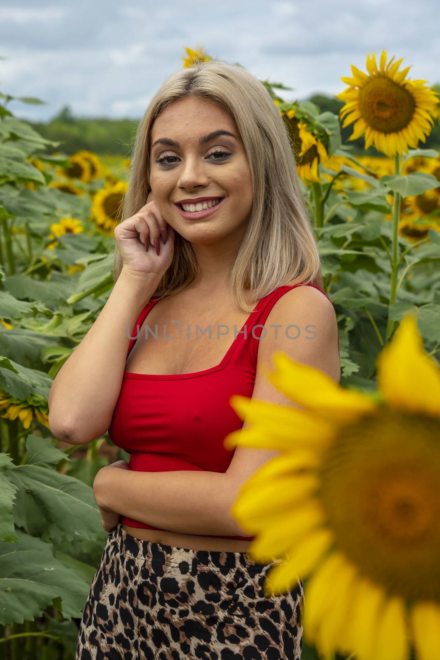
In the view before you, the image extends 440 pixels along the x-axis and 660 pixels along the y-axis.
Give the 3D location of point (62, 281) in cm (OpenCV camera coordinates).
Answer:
(-67, -21, 300)

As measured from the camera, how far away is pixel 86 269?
2.21 m

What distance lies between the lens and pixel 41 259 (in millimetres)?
3334

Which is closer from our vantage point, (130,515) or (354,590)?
(354,590)

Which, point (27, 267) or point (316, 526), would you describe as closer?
point (316, 526)

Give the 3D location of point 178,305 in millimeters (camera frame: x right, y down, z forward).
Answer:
(-93, -54, 1586)

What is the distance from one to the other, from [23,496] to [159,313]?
0.58 m

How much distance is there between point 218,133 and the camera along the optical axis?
1.36 meters

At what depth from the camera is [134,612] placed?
1.31m

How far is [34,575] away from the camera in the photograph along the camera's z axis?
1.67 meters

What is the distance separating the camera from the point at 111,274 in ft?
6.80

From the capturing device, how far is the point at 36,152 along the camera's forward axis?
11.6 ft

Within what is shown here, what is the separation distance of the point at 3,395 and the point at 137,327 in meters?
0.49

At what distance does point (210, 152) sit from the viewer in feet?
4.49

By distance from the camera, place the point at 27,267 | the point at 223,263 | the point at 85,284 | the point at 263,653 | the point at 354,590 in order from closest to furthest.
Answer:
the point at 354,590 < the point at 263,653 < the point at 223,263 < the point at 85,284 < the point at 27,267

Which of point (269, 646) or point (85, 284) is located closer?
point (269, 646)

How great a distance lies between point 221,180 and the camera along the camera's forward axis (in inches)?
53.6

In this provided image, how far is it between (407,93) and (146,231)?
1.14 meters

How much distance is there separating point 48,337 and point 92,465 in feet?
1.74

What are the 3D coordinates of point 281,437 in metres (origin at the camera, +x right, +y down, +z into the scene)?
(0.03, 0.05, 0.36)

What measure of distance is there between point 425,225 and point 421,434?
324 cm

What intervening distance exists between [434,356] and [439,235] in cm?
46

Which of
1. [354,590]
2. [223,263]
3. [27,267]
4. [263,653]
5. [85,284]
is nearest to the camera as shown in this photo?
[354,590]
